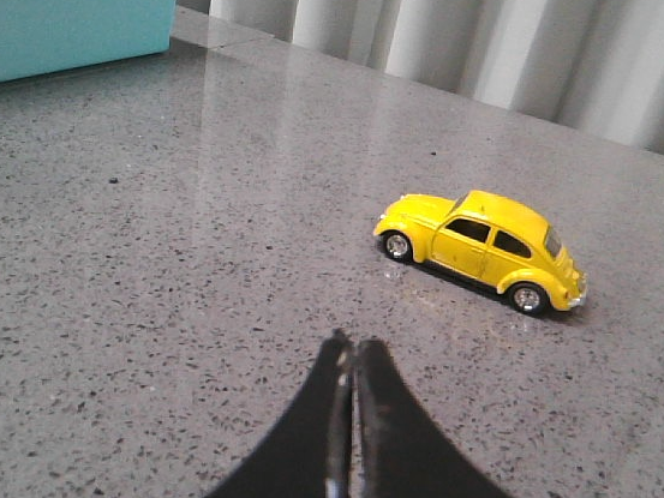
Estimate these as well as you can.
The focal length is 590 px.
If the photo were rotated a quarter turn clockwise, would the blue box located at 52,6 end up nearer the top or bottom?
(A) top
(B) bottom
A
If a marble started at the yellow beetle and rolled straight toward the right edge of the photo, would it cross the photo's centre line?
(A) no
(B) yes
A
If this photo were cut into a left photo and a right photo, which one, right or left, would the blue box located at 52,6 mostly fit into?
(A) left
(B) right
A
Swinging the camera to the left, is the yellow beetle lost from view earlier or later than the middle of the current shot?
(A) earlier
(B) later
A
